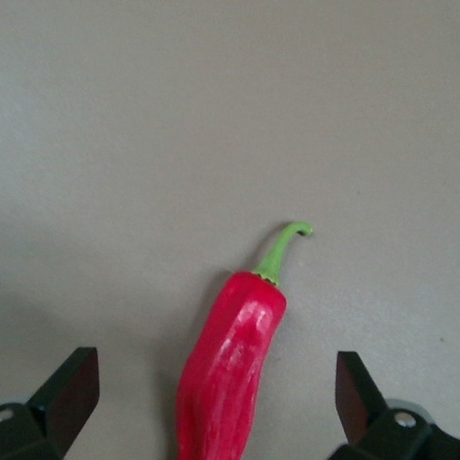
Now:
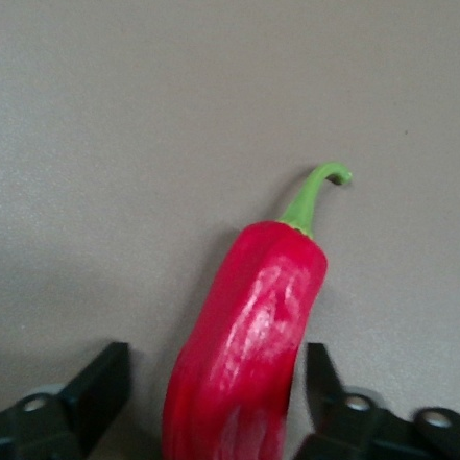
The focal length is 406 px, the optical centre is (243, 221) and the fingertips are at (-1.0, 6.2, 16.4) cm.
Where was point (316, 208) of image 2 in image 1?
[285, 256]
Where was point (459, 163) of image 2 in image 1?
[399, 216]
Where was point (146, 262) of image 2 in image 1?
[162, 295]
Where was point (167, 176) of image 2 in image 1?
[176, 231]
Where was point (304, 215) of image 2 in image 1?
[273, 267]
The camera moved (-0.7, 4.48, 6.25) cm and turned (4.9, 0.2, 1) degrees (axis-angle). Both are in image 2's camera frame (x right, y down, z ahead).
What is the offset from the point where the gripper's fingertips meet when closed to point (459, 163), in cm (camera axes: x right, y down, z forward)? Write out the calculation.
In image 1: (399, 216)
Lens distortion: small
With the camera's turn undone = (399, 216) rotated by (-4.9, -0.2, -1) degrees = (398, 248)
Disparity in y = 248 - 163 = 85 px
Pixels from centre = 248 - 221 = 27 px
Depth = (focal length * move down - pixels from centre * move ahead) / disparity = (406 * 4.48 - 27 * 6.25) / 85 = (1818.88 - 168.75) / 85 = 1650.13 / 85 = 19.4 cm
Right of the camera = (x - centre x) * depth / focal length = (459 - 243) * 19.4 / 406 = 10.3 cm
Down from the camera = (y - centre y) * depth / focal length = (163 - 221) * 19.4 / 406 = -2.8 cm
Offset = (right, down, depth) - fingertips = (10.3, -2.8, 19.4) - (-1.0, 6.2, 16.4) = (11.3, -9.0, 3.0) cm
Between the fingers? no
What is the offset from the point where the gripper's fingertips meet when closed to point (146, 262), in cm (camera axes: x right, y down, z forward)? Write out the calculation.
In image 1: (162, 295)
Lens distortion: small
With the camera's turn undone = (162, 295) rotated by (-4.9, -0.2, -1) degrees = (161, 333)
Disparity in y = 333 - 262 = 71 px
Pixels from centre = 333 - 221 = 112 px
Depth = (focal length * move down - pixels from centre * move ahead) / disparity = (406 * 4.48 - 112 * 6.25) / 71 = (1818.88 - 700) / 71 = 1118.88 / 71 = 15.8 cm
Right of the camera = (x - centre x) * depth / focal length = (146 - 243) * 15.8 / 406 = -3.8 cm
Down from the camera = (y - centre y) * depth / focal length = (262 - 221) * 15.8 / 406 = 1.6 cm
Offset = (right, down, depth) - fingertips = (-3.8, 1.6, 15.8) - (-1.0, 6.2, 16.4) = (-2.8, -4.6, -0.6) cm
Between the fingers? no
